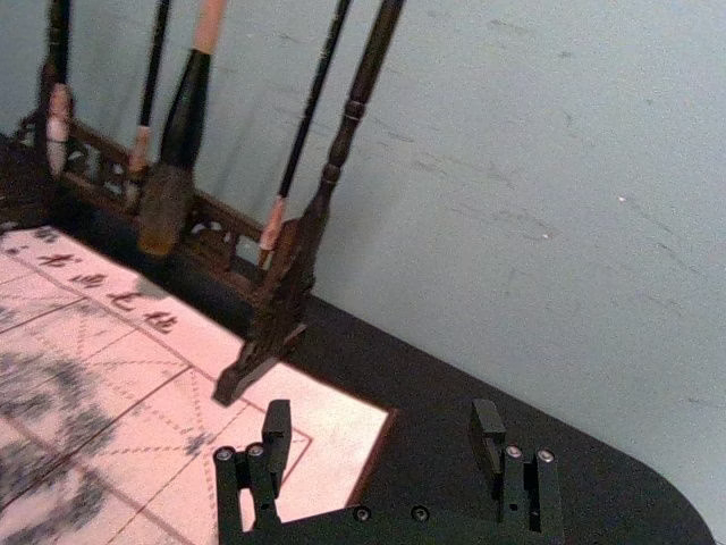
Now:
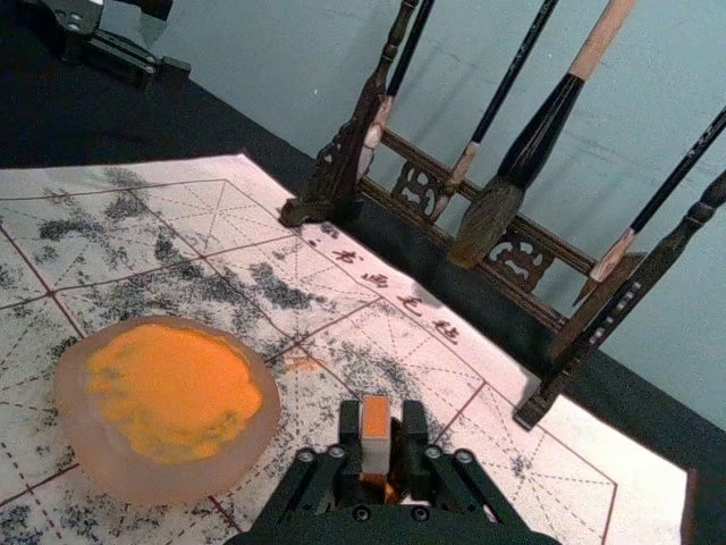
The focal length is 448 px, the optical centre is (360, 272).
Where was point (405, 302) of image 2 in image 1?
[116, 299]
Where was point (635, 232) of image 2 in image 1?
[284, 197]
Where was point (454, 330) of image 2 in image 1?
[171, 320]
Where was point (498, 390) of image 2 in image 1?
[204, 371]
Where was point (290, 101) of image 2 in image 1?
[18, 99]
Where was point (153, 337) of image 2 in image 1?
out of view
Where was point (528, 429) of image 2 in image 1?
[226, 404]
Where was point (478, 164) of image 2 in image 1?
[212, 150]
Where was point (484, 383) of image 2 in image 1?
[189, 367]
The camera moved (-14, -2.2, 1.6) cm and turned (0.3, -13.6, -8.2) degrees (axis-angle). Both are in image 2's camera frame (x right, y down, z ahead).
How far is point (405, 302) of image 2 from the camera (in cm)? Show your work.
In image 1: (116, 299)
Lens distortion: small
Corrected for the turn = (116, 299) rotated by (-0.3, 13.6, 8.2) degrees = (239, 274)
Disparity in x = 239 − 405 = -166 px
Pixels from centre = 239 − 360 = -121 px
Depth = (focal length × move right − pixels from centre × move ahead) / disparity = (448 × (-14) − (-121) × 1.6) / (-166) = (-6272 − (-193.6)) / (-166) = -6078.4 / (-166) = 36.6 cm
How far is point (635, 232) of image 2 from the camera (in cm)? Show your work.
In image 1: (284, 197)
Lens distortion: small
Corrected for the turn = (284, 197) rotated by (-0.3, 13.6, 8.2) degrees = (402, 198)
Disparity in x = 402 − 635 = -233 px
Pixels from centre = 402 − 360 = 42 px
Depth = (focal length × move right − pixels from centre × move ahead) / disparity = (448 × (-14) − 42 × 1.6) / (-233) = (-6272 − 67.2) / (-233) = -6339.2 / (-233) = 27.2 cm
